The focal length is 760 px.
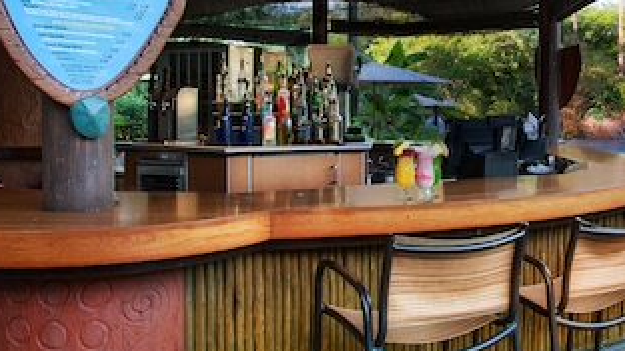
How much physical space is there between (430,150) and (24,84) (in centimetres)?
545

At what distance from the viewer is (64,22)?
2349 mm

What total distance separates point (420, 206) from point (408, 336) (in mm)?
516

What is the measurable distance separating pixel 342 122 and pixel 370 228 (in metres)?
2.52

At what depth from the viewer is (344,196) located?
2.87m

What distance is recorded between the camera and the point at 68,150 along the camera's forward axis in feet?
8.04

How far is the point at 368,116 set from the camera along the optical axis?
926 cm

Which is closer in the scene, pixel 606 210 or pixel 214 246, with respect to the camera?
pixel 214 246

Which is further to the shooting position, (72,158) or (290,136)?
(290,136)

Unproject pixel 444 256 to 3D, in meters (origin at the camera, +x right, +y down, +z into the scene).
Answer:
(0.37, 0.23, 2.12)

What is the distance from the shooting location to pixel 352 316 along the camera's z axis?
2.40m

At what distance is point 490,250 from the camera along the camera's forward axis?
2182mm

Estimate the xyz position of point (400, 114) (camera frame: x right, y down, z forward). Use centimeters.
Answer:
(108, -74, 925)

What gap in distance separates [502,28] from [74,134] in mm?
7391

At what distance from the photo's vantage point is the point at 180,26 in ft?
29.9

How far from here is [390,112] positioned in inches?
354

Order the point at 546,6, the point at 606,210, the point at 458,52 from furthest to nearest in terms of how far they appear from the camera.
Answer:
the point at 458,52
the point at 546,6
the point at 606,210

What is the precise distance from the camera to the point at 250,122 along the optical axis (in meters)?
4.39

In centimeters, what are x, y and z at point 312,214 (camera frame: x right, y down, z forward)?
(0, 13, 246)

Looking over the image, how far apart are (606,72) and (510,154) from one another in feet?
71.7

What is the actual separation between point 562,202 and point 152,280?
156cm

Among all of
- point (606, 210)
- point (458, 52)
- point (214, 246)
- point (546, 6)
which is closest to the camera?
point (214, 246)

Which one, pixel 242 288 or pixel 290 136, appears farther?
pixel 290 136
